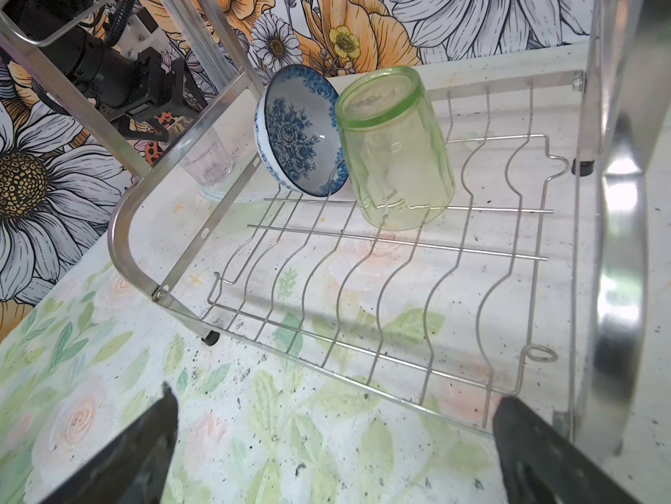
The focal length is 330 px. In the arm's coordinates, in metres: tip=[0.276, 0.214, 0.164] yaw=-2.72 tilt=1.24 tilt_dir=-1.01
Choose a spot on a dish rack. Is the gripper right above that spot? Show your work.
Dish rack: pixel (621, 233)
Going straight down, the gripper lands at: (431, 488)
Offset right in the picture: about 0.094 m
Offset up in the picture: about 0.040 m
Picture right, in the arm's axes = (cos(yaw), sin(yaw)) = (cos(-2.72), sin(-2.72)) = (-0.912, -0.409)
Picture up, in the arm's axes = (-sin(yaw), cos(yaw)) = (0.409, -0.912)
Move = offset right * picture right + offset up * picture up = 0.094 * (-0.912, -0.409) + 0.040 * (0.409, -0.912) = (-0.069, -0.075) m
Goal = tip + move = (0.276, 0.214) + (-0.069, -0.075) = (0.207, 0.139) m
Distance to move = sqrt((-0.069)^2 + (-0.075)^2) = 0.102 m
Lined up (within 0.02 m)? 0.102 >= 0.02, so no
